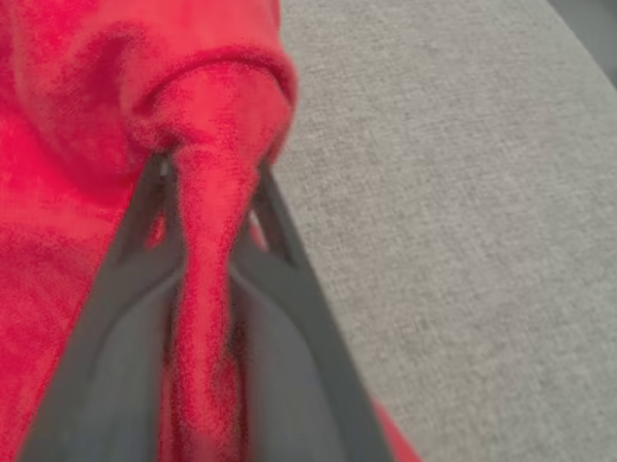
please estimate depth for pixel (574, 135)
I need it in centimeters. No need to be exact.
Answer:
It's roughly 27cm from the lens.
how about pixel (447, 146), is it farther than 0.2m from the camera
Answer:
Yes.
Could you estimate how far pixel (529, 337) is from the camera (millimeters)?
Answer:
Pixel (529, 337) sits about 218mm away.
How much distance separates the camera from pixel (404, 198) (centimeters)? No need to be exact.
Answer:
Close to 23cm.
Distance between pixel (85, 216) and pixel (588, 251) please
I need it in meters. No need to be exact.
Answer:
0.18m
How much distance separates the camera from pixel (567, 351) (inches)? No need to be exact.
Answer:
Close to 9in.
